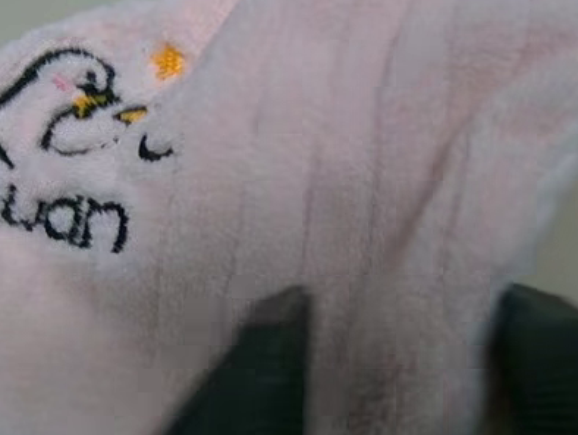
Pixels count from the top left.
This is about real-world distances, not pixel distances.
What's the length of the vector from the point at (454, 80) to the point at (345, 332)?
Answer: Approx. 5.1 cm
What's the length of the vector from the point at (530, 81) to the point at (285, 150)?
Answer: Approx. 4.7 cm
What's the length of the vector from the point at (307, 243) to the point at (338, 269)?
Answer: Approx. 0.8 cm
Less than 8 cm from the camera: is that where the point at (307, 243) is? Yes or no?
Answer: No
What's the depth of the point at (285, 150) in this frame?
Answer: Approx. 11.6 cm
